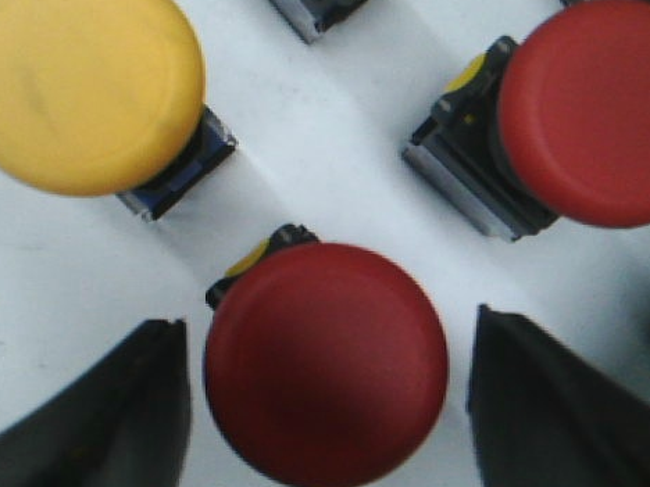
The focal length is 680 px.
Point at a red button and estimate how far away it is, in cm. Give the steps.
Location: (324, 365)
Edges: (204, 366), (446, 366)
Span in pixels = 446 - 204 = 242 px
Real span: about 3.8 cm
Depth = focal length * real span / span in pixels = 680 * 3.8 / 242 = 10.7 cm
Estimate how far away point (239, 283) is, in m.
0.109
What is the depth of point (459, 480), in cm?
18.2
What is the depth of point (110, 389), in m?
0.087
